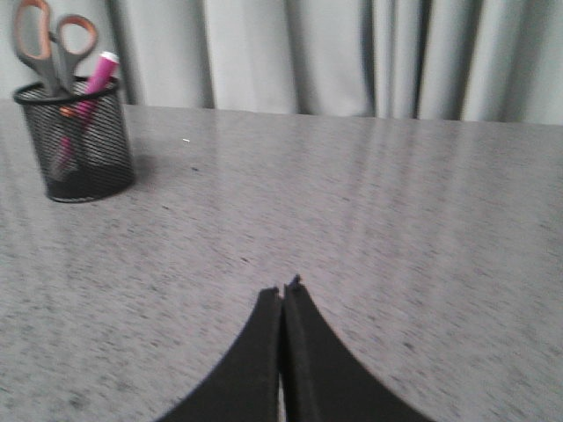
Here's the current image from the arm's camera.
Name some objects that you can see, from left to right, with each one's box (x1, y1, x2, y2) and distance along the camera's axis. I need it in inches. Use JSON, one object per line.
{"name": "white curtain", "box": [0, 0, 563, 124], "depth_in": 23.0}
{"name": "scissors", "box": [12, 0, 98, 97], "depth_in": 15.8}
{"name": "black mesh pen holder", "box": [13, 77, 134, 203], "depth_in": 15.1}
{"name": "pink marker", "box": [77, 52, 119, 127], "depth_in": 16.2}

